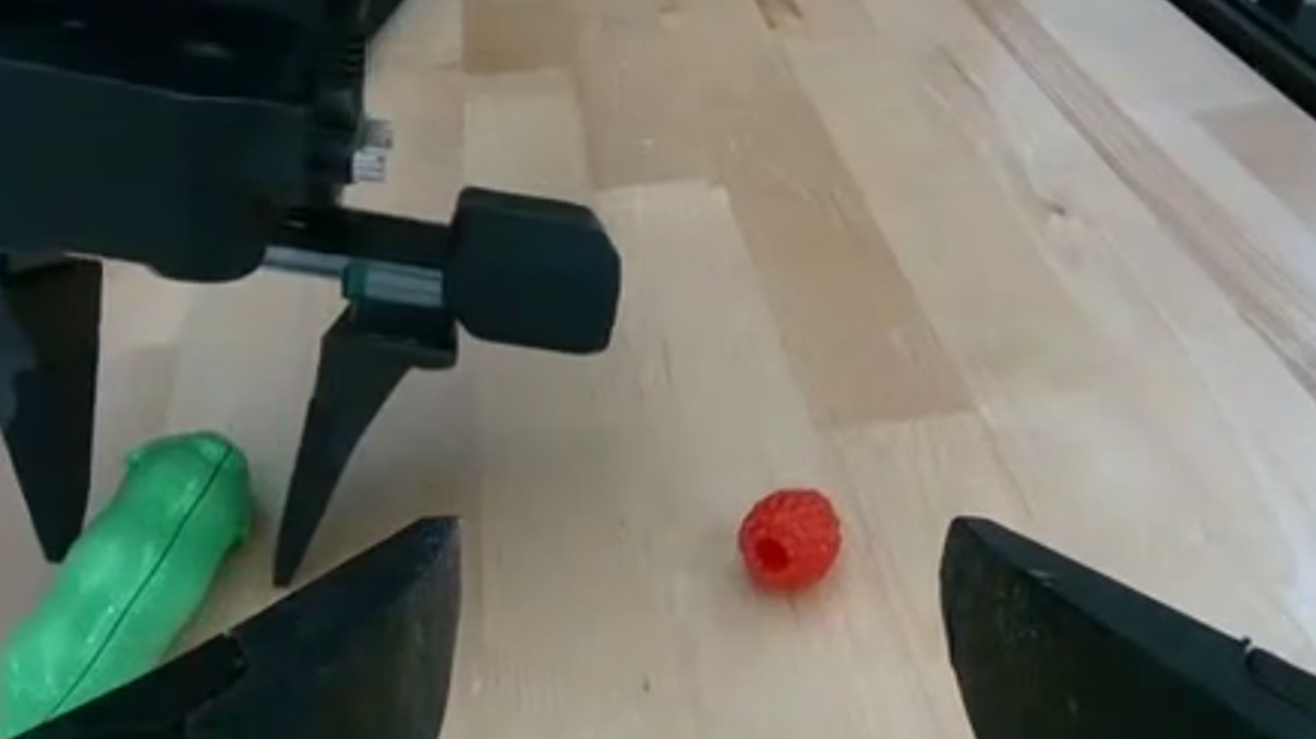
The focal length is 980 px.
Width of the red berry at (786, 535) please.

2.3 cm

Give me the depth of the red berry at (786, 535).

22.9 cm

